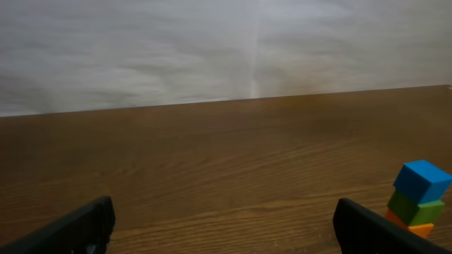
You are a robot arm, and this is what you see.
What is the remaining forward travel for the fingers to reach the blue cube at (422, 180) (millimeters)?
102 millimeters

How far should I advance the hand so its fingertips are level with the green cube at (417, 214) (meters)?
0.096 meters

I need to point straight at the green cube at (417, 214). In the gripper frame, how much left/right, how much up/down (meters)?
right 0.179 meters and down 0.094 meters

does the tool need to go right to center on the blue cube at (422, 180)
yes

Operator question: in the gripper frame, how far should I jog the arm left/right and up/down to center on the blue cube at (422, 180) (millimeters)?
right 175 millimeters and down 60 millimeters

